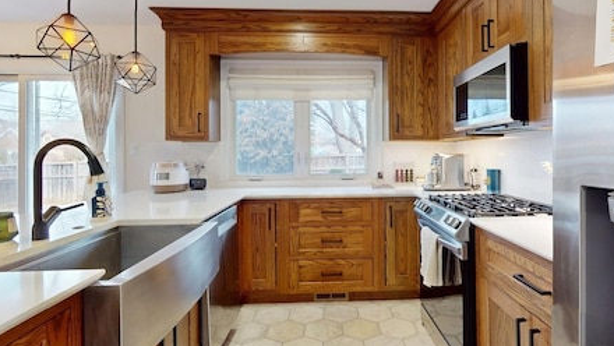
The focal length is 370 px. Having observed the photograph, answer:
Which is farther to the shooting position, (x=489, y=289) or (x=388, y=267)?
(x=388, y=267)

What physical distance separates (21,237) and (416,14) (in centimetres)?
287

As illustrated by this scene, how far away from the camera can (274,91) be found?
346 cm

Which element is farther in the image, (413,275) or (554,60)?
(413,275)

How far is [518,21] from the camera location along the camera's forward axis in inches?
66.5

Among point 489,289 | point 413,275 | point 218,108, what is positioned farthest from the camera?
point 218,108

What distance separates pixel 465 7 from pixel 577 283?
224 cm

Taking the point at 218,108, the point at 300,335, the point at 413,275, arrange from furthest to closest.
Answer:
1. the point at 218,108
2. the point at 413,275
3. the point at 300,335

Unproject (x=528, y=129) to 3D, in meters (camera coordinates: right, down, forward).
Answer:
(1.15, -0.23, 1.79)

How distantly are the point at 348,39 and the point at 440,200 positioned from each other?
1.60 metres

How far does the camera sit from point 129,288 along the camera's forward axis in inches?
42.5

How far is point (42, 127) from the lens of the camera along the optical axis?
3582 millimetres

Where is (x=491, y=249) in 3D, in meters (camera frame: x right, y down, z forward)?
(0.81, 0.33, 1.54)

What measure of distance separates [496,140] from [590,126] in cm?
215

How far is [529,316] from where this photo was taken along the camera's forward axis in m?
1.27

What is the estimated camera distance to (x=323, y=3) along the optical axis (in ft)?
9.12

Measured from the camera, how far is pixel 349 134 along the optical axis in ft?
11.5

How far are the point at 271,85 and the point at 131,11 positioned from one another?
1258 millimetres

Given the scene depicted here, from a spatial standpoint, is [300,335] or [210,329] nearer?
[210,329]

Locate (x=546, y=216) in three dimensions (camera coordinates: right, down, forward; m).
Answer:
(1.14, 0.21, 1.65)

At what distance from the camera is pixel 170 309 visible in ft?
4.35

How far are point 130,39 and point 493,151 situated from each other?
3281mm

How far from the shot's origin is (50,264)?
1.43 meters
